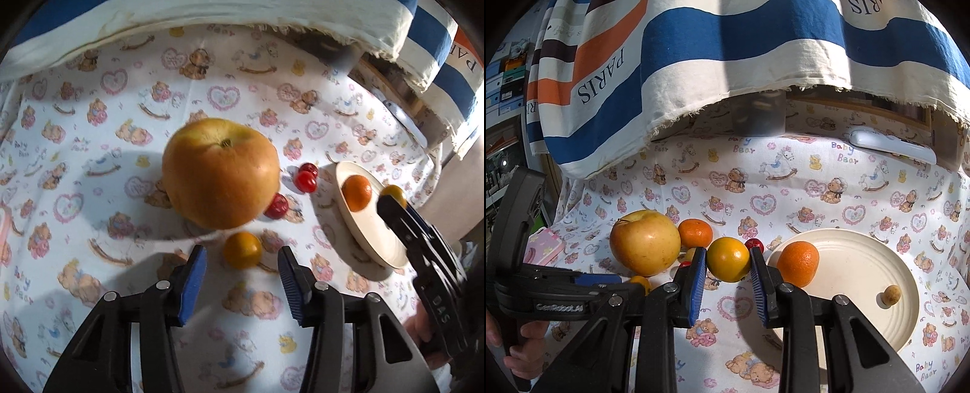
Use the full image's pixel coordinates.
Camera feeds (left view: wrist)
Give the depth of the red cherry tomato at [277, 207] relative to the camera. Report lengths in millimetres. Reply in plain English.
Estimated at 168 mm.
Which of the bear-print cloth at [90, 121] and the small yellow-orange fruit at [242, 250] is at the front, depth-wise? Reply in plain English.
Looks like the small yellow-orange fruit.
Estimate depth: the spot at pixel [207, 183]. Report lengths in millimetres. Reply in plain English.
Maybe 95 mm.
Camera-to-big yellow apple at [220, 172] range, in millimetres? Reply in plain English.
The depth is 94 mm.
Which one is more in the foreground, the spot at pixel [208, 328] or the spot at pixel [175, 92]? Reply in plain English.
The spot at pixel [208, 328] is nearer.
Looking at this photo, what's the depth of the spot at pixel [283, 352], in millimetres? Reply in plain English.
Close to 104 mm.
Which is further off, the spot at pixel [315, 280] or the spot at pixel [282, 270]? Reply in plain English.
The spot at pixel [282, 270] sits farther back.
